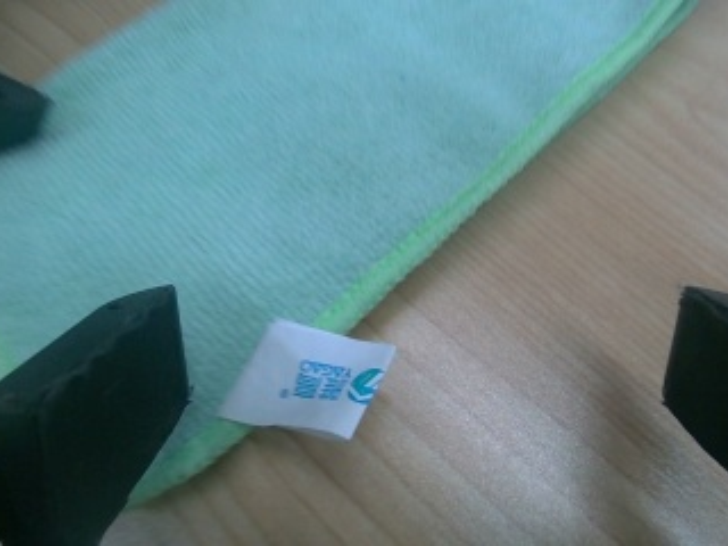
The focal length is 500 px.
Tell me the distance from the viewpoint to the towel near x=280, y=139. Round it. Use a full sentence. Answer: The range from the camera to the towel near x=280, y=139 is 0.13 m.
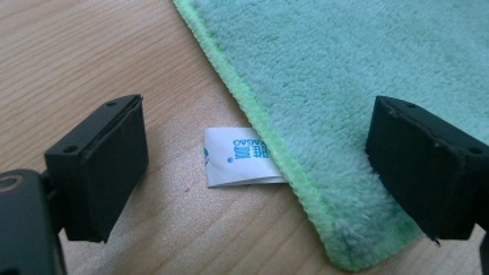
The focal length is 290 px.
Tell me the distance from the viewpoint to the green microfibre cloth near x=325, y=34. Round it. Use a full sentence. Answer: The range from the camera to the green microfibre cloth near x=325, y=34 is 0.11 m.
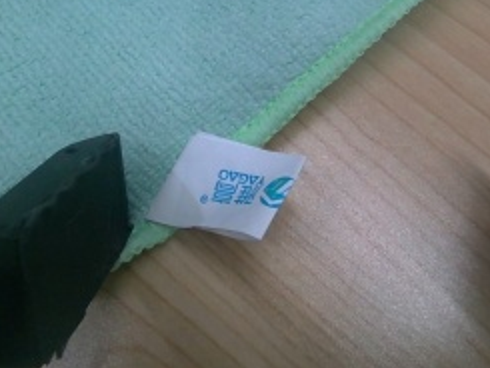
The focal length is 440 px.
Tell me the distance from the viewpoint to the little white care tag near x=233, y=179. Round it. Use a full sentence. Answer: The range from the camera to the little white care tag near x=233, y=179 is 0.10 m.
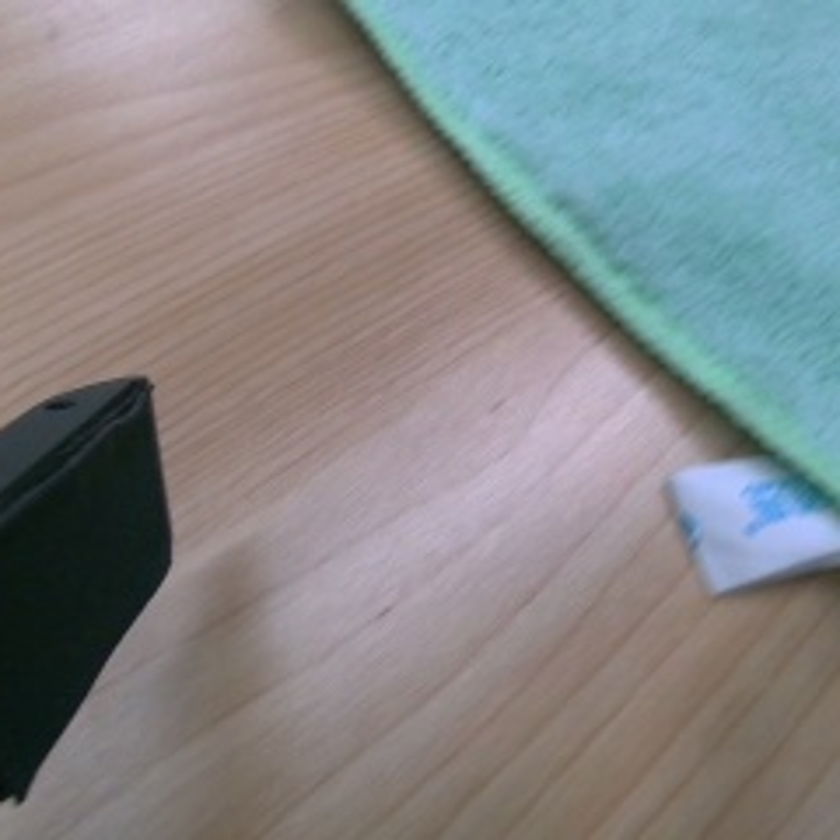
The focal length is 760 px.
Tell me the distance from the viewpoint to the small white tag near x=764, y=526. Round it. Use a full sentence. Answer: The range from the camera to the small white tag near x=764, y=526 is 0.12 m.
